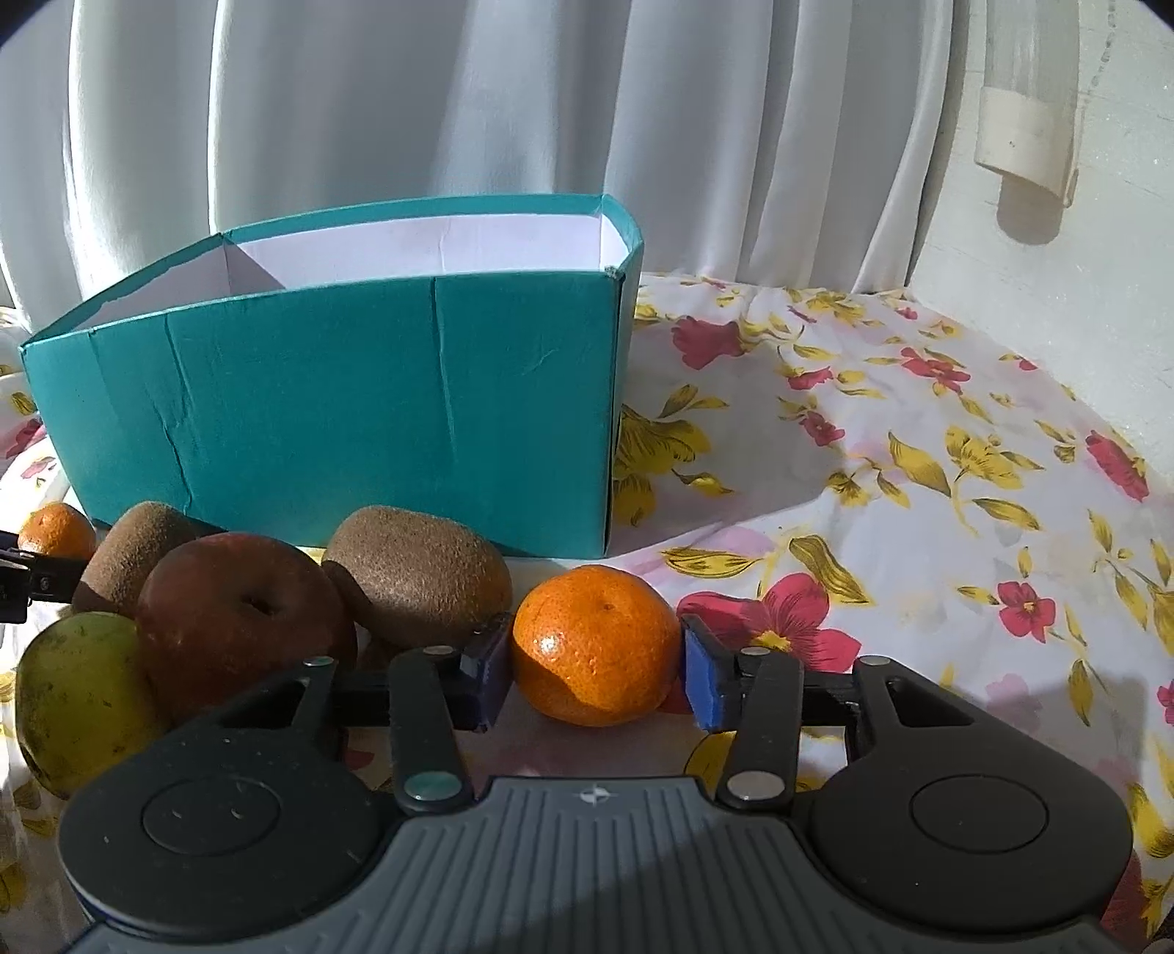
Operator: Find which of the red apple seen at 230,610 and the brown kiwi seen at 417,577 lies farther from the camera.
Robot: brown kiwi
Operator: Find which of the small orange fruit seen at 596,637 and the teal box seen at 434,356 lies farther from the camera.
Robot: teal box
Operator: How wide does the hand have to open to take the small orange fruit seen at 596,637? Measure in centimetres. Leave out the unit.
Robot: 3.8
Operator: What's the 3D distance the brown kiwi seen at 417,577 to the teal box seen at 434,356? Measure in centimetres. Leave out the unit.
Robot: 6.4
